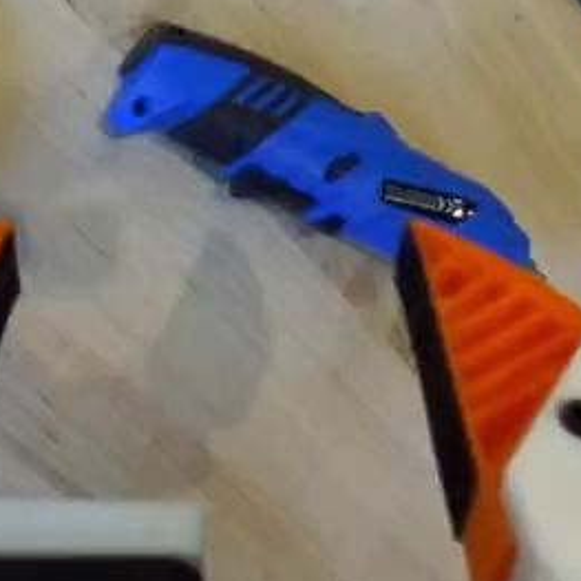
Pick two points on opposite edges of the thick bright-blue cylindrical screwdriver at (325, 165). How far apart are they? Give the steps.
Real span ≈ 4.5 cm
Opposite edges: (300, 218), (352, 110)
Apparent span = √((352 - 300)² + (218 - 110)²) = 120 px
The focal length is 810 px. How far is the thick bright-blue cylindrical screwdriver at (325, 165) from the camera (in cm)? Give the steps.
Depth = focal length × real span / apparent span = 810 × 4.5 / 120 = 30.4 cm
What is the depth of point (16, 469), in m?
0.29
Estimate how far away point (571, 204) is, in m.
0.43
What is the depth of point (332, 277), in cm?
35.9
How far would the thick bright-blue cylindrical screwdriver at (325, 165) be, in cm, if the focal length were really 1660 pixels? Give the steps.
Depth = focal length × real span / apparent span = 1660 × 4.5 / 120 = 62.2 cm
